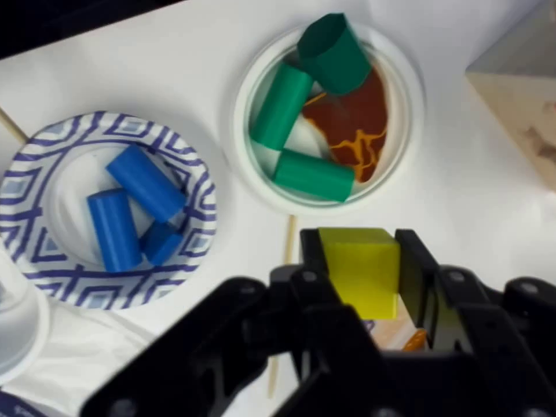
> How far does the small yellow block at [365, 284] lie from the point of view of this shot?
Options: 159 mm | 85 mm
159 mm
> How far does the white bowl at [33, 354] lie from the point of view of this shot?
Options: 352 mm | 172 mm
352 mm
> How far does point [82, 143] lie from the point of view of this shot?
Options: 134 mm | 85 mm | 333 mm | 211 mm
333 mm
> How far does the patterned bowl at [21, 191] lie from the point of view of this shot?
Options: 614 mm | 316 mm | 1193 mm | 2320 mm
316 mm
